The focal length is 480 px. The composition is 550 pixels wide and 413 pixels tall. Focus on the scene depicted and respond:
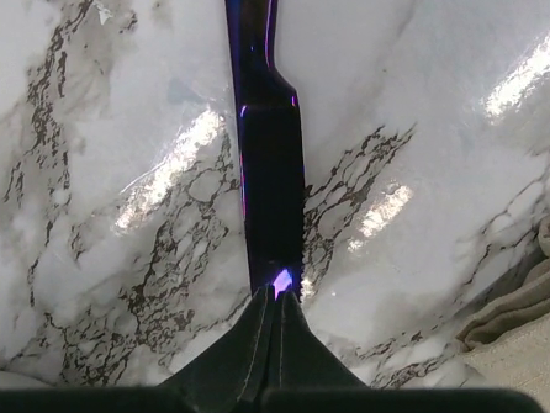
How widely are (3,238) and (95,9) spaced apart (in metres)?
0.084

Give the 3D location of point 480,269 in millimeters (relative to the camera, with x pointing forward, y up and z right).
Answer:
(166, -22, 73)

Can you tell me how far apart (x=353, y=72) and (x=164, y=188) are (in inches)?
2.76

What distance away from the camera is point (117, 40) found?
146 millimetres

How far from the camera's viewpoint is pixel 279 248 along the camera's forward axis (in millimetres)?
165

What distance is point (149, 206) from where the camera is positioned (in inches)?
6.44

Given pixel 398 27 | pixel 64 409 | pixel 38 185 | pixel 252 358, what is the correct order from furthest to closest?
pixel 38 185, pixel 398 27, pixel 252 358, pixel 64 409

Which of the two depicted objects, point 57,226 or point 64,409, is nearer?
point 64,409

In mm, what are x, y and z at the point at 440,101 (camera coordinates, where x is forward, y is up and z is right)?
(147, 32, 51)

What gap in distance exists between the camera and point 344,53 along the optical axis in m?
0.144

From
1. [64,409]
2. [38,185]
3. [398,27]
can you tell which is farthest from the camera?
[38,185]

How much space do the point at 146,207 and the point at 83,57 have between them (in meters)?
0.049

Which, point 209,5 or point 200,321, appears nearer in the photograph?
point 209,5

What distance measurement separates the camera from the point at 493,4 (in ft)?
0.449

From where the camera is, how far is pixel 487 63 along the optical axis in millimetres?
142

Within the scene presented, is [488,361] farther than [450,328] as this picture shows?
No

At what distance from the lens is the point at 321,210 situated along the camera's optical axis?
0.529 ft

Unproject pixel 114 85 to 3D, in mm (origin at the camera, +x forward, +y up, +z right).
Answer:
(150, 36, -48)

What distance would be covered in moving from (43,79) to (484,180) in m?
0.141

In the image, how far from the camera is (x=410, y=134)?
151mm

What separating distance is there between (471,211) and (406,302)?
40mm

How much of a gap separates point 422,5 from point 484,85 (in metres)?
0.030

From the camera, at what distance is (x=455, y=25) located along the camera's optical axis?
13.9 cm
